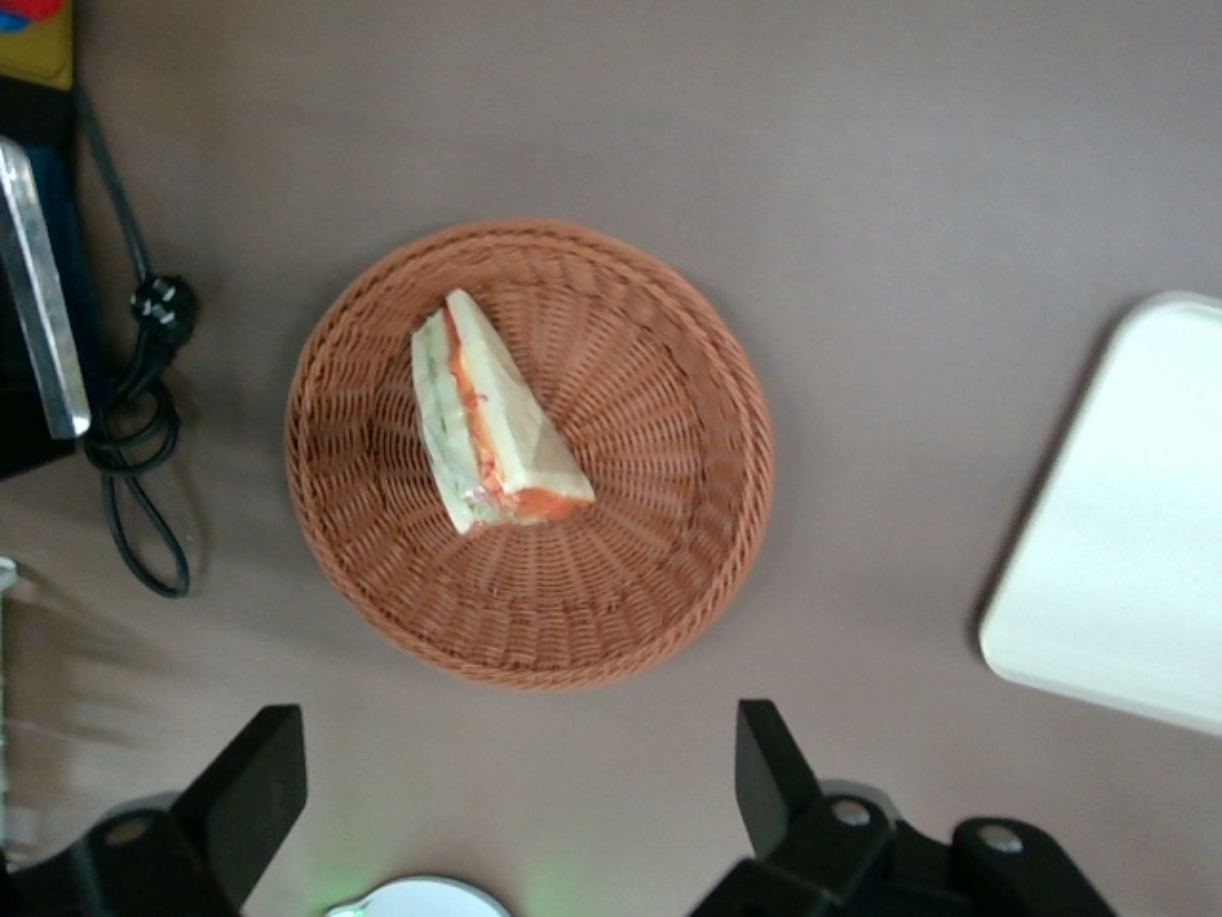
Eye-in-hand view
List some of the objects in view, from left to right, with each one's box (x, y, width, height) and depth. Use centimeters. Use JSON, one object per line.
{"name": "black power cord", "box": [76, 88, 123, 510], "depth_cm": 45.0}
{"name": "brown wicker basket", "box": [286, 220, 487, 470], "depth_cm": 46.3}
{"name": "wrapped sandwich", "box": [412, 290, 182, 243], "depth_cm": 37.6}
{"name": "white plastic tray", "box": [980, 292, 242, 442], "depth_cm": 49.3}

